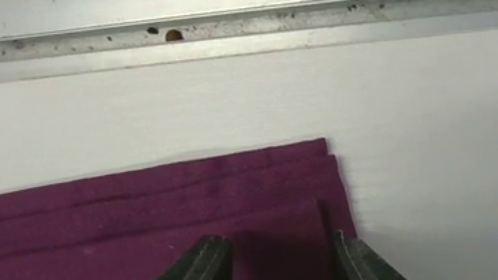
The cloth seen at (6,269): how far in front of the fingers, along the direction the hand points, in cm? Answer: approx. 0.9 cm
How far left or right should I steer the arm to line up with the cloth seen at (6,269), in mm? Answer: left: 90 mm
